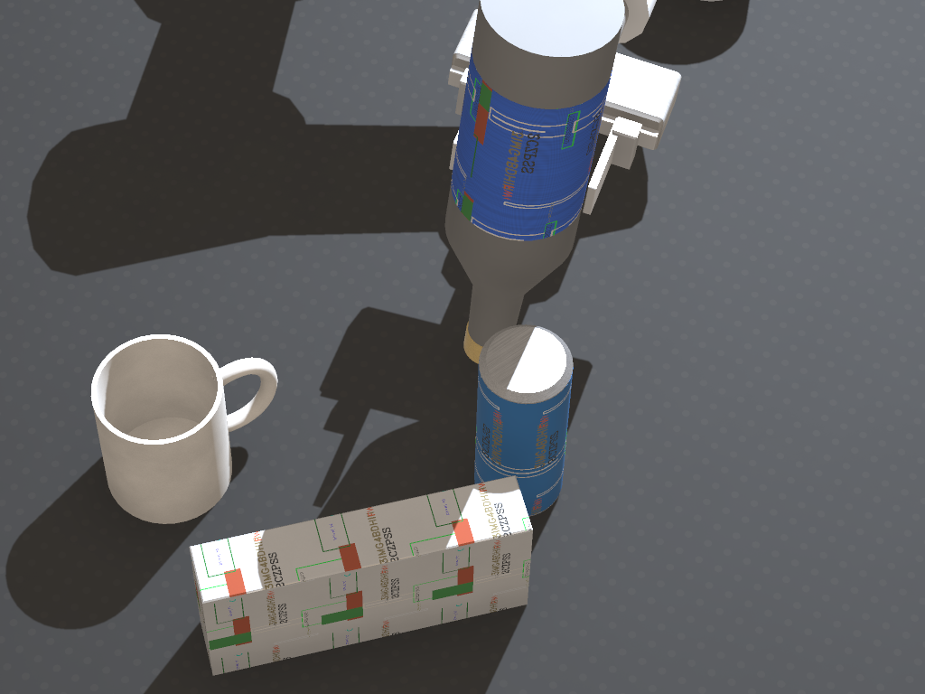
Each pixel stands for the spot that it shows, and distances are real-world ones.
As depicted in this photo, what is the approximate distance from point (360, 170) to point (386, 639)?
34.5cm

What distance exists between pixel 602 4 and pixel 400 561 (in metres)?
0.33

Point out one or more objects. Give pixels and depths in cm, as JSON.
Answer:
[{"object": "bottle", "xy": [526, 146], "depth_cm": 135.7}, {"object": "can", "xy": [524, 412], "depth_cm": 141.7}]

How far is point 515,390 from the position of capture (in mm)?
1409

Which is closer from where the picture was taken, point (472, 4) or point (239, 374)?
point (239, 374)

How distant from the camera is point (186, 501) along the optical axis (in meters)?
1.50

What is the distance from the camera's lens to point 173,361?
4.913 feet

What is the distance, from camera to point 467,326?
61.00 inches

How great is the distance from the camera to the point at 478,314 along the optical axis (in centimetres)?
152.0

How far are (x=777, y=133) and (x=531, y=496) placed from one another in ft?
1.13

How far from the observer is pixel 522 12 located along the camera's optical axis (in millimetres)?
1317

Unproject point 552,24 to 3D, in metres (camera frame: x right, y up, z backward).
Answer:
(0.047, 0.167, -1.314)

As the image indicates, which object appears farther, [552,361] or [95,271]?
[95,271]

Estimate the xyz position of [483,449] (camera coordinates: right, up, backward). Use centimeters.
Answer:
(1.2, -5.9, -147.3)

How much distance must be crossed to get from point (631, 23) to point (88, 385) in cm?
40.1

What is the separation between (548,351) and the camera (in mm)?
1424

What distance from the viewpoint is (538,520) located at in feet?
4.98

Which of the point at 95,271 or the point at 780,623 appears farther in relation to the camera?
the point at 95,271
